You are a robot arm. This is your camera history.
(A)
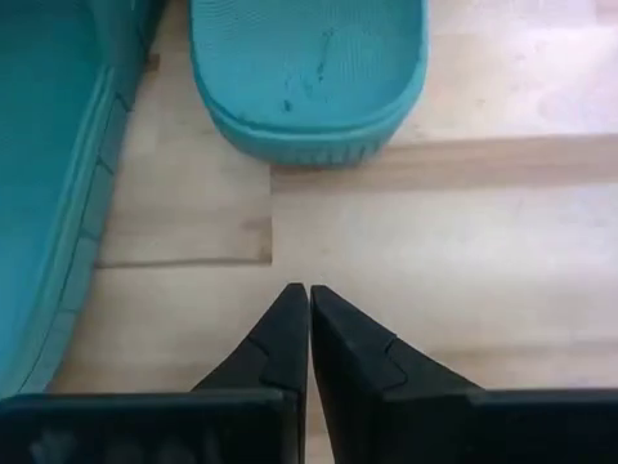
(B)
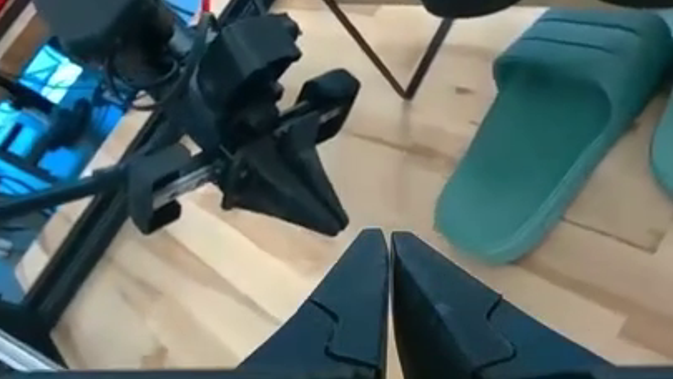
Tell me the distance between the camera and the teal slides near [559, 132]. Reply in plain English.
15.2 inches from the camera.
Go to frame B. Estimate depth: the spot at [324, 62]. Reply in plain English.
24.5 inches from the camera.
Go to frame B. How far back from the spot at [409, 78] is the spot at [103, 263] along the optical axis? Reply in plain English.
Around 6.2 inches deeper.
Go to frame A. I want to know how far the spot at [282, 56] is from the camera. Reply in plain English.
Looks like 5.6 inches.
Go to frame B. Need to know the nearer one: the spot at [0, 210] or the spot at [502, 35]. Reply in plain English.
The spot at [502, 35] is nearer.
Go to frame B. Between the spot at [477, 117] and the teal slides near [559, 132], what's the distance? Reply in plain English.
They're about 3.7 inches apart.
